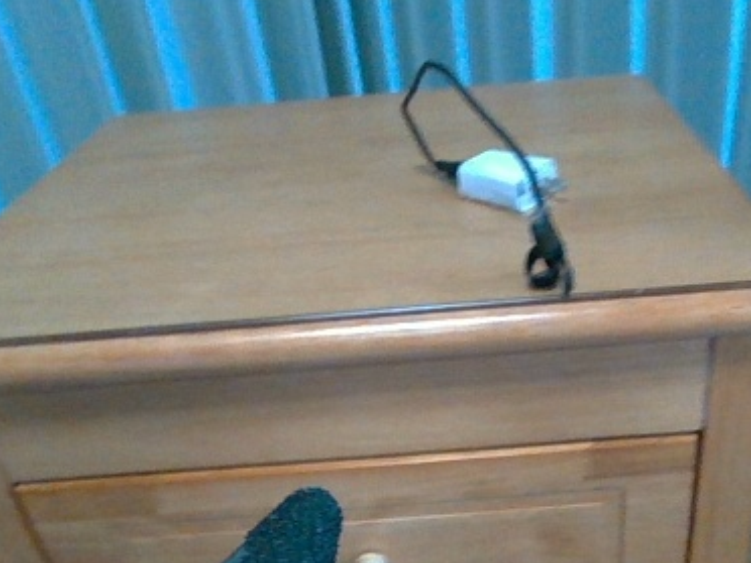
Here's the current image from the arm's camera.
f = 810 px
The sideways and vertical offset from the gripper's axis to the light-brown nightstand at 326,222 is 3.5 in to the left and 4.3 in down.
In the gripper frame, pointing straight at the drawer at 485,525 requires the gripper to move down.
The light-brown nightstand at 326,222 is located 15.1 in from the end effector's fingertips.
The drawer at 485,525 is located 14.3 in from the end effector's fingertips.
